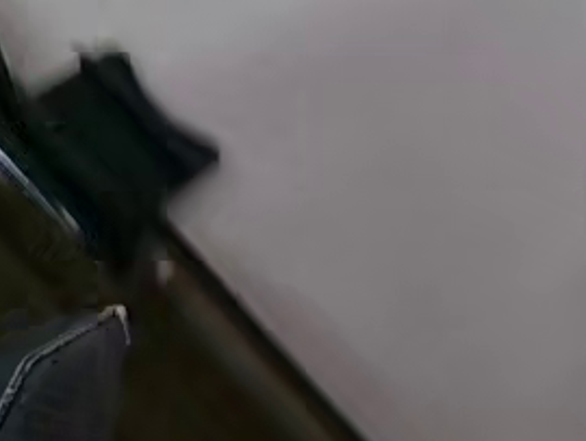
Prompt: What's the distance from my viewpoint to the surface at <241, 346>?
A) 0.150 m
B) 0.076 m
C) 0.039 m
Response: A

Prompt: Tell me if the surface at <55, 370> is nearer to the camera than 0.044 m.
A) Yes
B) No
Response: B

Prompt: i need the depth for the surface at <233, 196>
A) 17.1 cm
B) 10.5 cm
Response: A

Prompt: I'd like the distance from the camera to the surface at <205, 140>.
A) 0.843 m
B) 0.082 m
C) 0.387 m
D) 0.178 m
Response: D

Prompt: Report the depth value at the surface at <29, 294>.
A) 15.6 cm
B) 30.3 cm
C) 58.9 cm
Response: A

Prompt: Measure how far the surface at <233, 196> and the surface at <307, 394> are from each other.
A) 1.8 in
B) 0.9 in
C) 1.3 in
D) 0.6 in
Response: A

